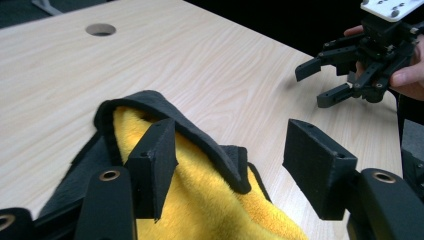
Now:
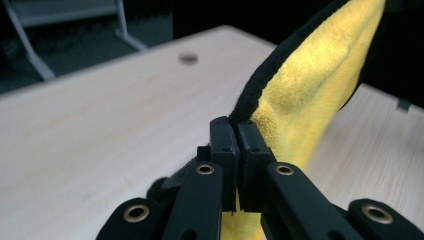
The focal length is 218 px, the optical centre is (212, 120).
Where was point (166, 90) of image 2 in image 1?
[60, 75]
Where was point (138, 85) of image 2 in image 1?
[14, 69]
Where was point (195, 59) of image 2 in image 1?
[111, 30]
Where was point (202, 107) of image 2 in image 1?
[113, 96]
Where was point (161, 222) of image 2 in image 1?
on the gripper
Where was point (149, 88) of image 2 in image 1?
[32, 73]
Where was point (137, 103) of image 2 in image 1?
[6, 97]
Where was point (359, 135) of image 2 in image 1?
[312, 117]
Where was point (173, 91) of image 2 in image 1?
[71, 76]
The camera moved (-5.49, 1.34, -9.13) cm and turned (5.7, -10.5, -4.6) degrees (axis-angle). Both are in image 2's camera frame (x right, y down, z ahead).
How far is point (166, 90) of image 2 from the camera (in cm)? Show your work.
Match in image 1: (60, 75)
Lens distortion: small
Without the rotation = (60, 75) rotated by (-5.7, 10.5, 4.6) degrees = (118, 91)
Parallax in x = 118 - 166 = -48 px
Pixels from centre = 118 - 212 = -94 px
Depth = (focal length * move right - pixels from centre * move ahead) / parallax = (218 * (-5.49) - (-94) * (-9.13)) / (-48) = (-1196.82 - 858.22) / (-48) = -2055.04 / (-48) = 42.8 cm
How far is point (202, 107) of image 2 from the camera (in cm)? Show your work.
Match in image 1: (113, 96)
Lens distortion: small
Without the rotation = (113, 96) rotated by (-5.7, 10.5, 4.6) degrees = (160, 113)
Parallax in x = 160 - 202 = -42 px
Pixels from centre = 160 - 212 = -52 px
Depth = (focal length * move right - pixels from centre * move ahead) / parallax = (218 * (-5.49) - (-52) * (-9.13)) / (-42) = (-1196.82 - 474.76) / (-42) = -1671.58 / (-42) = 39.8 cm
